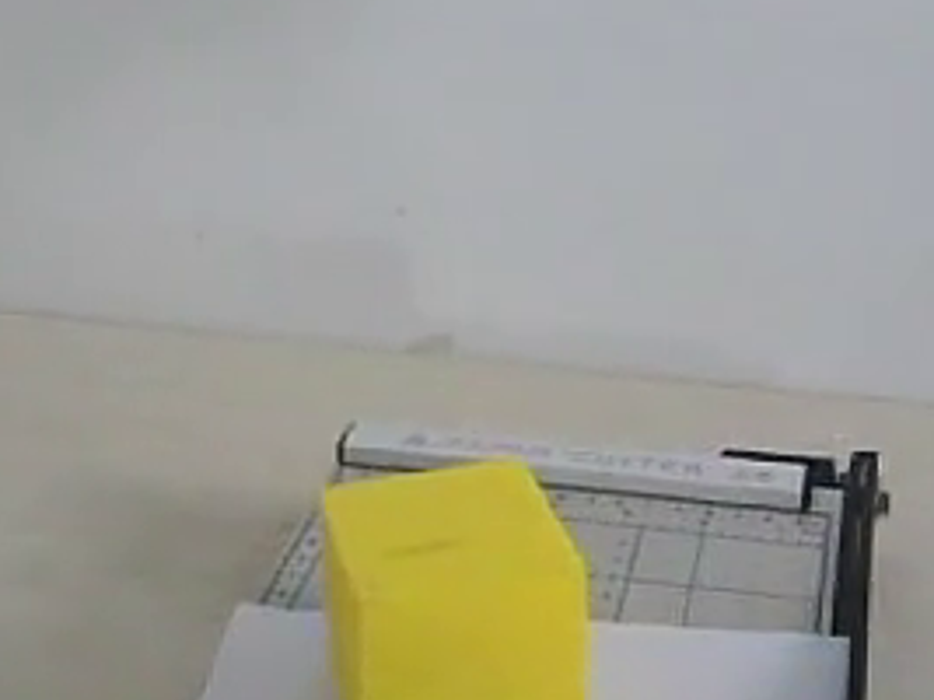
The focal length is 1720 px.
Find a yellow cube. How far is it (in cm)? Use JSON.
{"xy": [449, 565], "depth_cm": 44.5}
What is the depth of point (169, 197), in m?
0.759
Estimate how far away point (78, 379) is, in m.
0.753
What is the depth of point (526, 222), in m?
0.721
